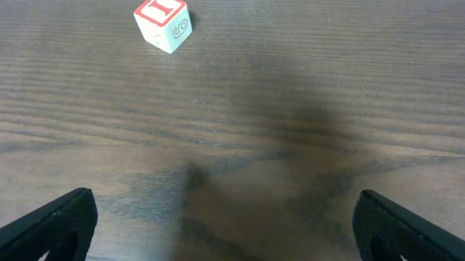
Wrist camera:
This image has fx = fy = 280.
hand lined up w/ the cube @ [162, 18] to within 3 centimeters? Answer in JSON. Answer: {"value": false}
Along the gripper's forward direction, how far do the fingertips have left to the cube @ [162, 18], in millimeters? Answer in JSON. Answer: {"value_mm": 141}
